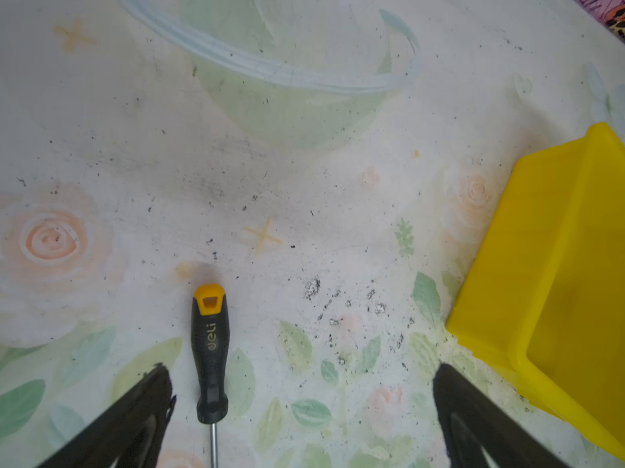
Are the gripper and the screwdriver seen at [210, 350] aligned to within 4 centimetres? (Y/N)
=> N
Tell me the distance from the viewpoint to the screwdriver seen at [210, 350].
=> It's about 18.2 centimetres away.
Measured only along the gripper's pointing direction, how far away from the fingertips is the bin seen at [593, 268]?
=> 21.9 centimetres.
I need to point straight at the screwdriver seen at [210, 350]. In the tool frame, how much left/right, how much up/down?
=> It's 6.5 centimetres left and 6.2 centimetres down in the gripper's frame.
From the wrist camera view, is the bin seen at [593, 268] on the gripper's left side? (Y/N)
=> N
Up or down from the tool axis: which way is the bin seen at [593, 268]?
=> For pointing at the bin seen at [593, 268], the required vertical shift in the gripper's own frame is down.
